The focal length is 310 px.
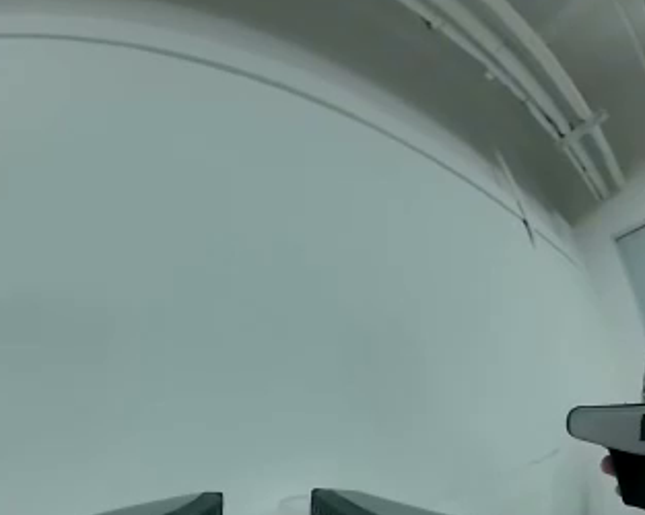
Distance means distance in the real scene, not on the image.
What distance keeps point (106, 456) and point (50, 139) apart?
62.2 cm

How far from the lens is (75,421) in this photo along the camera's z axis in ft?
0.977

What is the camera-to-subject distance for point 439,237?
1009 millimetres

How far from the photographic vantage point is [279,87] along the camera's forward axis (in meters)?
0.994

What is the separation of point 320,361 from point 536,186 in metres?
2.550

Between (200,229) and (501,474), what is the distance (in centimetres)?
95.5

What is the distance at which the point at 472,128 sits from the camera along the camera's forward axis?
201.9 cm

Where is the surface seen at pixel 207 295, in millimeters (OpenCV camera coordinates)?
(-195, 60, 503)

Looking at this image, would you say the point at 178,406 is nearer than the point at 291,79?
Yes

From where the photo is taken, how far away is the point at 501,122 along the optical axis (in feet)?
7.680

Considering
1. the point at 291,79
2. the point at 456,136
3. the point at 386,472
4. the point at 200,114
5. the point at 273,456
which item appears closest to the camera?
the point at 273,456

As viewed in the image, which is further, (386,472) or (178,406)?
(386,472)

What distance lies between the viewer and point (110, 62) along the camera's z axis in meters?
0.699

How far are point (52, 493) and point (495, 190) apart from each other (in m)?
1.946

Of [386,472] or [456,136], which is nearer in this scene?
[386,472]

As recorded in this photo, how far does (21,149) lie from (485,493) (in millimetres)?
1299

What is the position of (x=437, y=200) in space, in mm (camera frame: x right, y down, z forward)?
(412, -210, 1133)

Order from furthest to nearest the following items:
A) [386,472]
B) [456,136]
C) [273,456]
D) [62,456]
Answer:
[456,136] → [386,472] → [273,456] → [62,456]

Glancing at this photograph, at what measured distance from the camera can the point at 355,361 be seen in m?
0.593

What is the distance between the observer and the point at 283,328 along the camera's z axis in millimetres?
547

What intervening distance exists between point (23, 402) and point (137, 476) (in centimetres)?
19.3

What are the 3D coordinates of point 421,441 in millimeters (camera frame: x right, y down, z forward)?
(223, 377, 578)

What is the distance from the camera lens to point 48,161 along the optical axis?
47.4 centimetres
